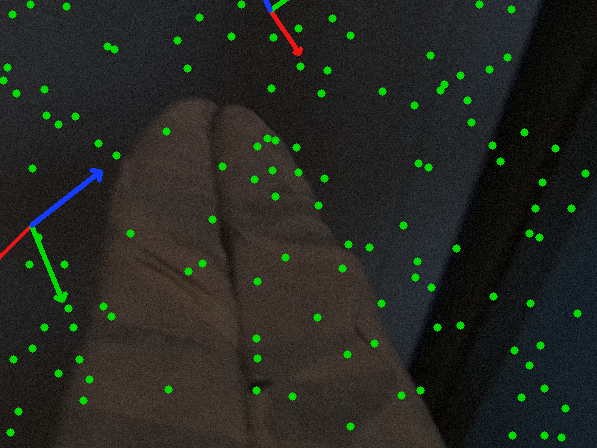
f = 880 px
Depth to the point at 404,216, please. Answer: 817 millimeters
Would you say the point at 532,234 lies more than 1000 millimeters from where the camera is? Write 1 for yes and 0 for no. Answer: 0
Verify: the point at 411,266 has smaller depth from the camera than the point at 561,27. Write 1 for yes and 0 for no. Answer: 0
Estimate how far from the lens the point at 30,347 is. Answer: 789 millimeters
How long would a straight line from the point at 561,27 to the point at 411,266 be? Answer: 270 millimeters
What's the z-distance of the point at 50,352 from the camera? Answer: 803 millimeters
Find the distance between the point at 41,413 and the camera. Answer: 872 millimeters
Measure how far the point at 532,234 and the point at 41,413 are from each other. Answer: 496 millimeters
